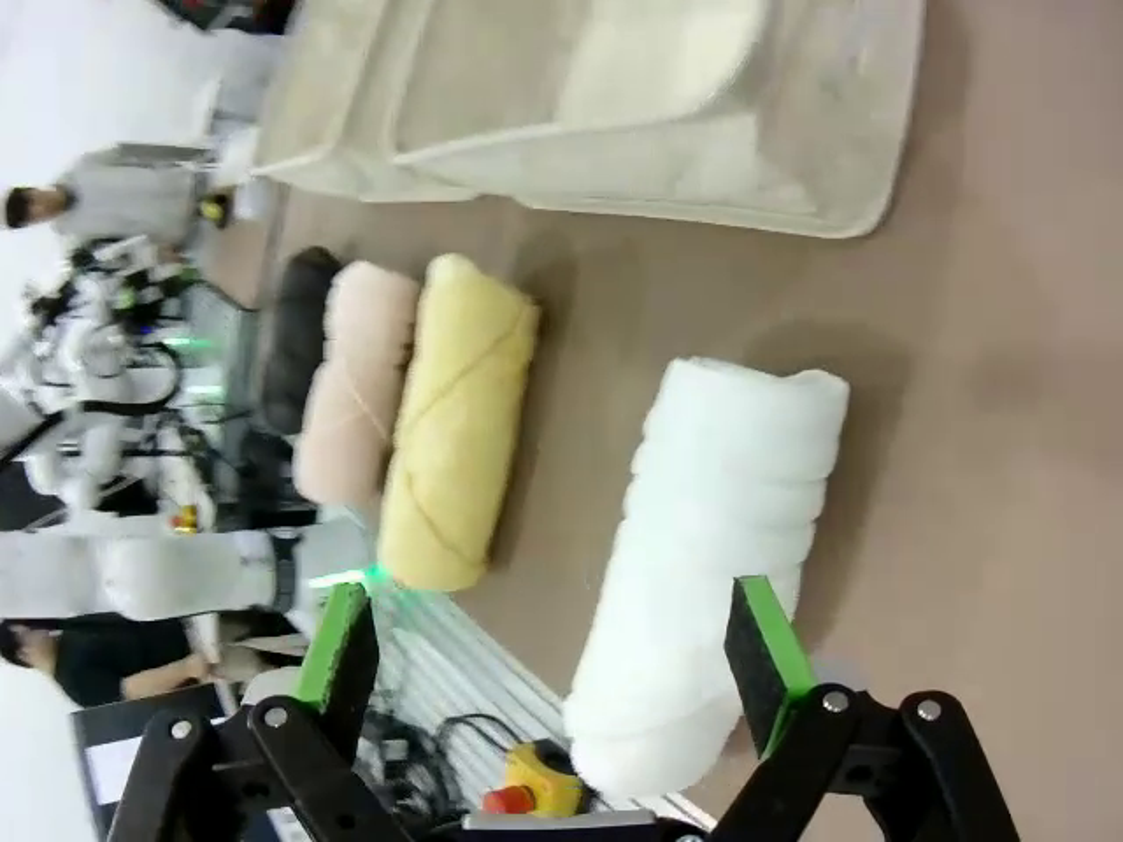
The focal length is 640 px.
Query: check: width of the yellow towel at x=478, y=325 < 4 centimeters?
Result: No.
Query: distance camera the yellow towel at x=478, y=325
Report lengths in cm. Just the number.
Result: 39.0
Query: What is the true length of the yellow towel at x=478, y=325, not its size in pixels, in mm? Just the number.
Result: 217
